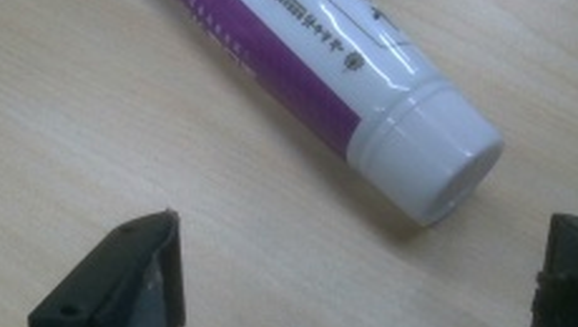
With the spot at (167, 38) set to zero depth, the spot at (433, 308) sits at -46 millimeters.
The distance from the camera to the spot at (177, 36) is 170 millimeters.
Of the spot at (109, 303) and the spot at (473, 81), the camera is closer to the spot at (109, 303).
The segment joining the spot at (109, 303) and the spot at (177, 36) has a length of 119 millimeters.
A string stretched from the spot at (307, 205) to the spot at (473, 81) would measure 63 millimeters.
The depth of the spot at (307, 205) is 139 millimeters.
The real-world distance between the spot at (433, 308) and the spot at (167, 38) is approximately 110 millimeters.
